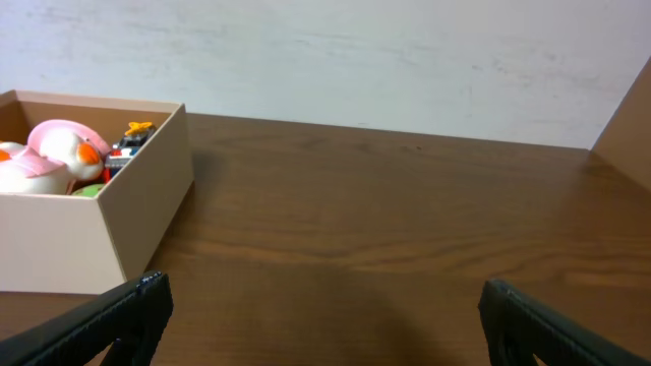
Operator: What's the camera depth reading for point column 508, row 190?
a) 48.2 centimeters
b) 83.0 centimeters
c) 27.9 centimeters
Robot: a
Operator: Depth estimate for point column 153, row 32, please.
a) 52.6 centimeters
b) 108.7 centimeters
Robot: a
Operator: i need the depth for point column 289, row 305
a) 28.3 centimeters
b) 14.8 centimeters
Robot: a
Operator: Depth estimate for point column 134, row 289, please.
a) 22.9 centimeters
b) 37.9 centimeters
c) 8.4 centimeters
d) 13.8 centimeters
Robot: c
Operator: i need the depth for point column 456, row 57
a) 55.1 centimeters
b) 109.6 centimeters
Robot: a
